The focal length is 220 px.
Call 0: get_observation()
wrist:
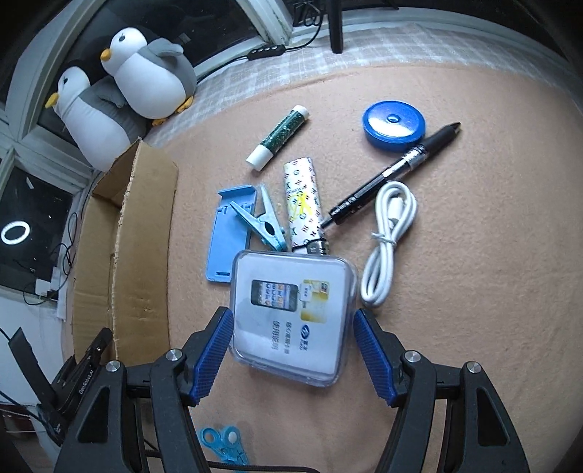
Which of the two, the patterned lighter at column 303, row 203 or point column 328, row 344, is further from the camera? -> the patterned lighter at column 303, row 203
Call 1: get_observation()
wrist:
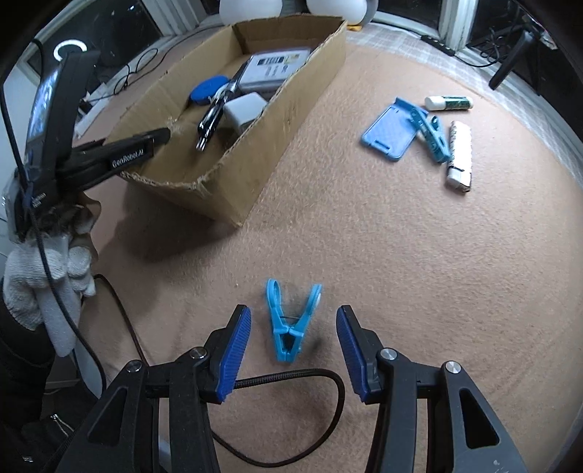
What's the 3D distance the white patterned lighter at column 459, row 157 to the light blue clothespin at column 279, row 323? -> roughly 0.195 m
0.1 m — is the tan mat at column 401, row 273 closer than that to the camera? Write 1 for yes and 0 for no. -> 0
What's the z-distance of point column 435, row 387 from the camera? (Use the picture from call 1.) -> roughly 0.060 m
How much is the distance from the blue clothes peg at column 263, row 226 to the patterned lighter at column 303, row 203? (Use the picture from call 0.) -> roughly 0.031 m
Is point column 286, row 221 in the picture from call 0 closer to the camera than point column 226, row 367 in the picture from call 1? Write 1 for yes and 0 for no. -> 0
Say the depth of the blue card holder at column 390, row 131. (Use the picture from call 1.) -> roughly 0.160 m
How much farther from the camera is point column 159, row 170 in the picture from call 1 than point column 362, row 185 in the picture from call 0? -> 0.043 m
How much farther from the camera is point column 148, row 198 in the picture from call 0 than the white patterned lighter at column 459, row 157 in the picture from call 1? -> 0.040 m
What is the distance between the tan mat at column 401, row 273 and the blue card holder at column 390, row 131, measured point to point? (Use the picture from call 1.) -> roughly 0.121 m
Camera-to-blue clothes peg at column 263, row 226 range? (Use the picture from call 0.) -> roughly 0.151 m
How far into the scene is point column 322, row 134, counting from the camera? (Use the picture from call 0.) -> roughly 0.170 m
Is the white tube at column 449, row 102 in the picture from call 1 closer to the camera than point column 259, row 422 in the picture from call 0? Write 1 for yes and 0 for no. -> 0
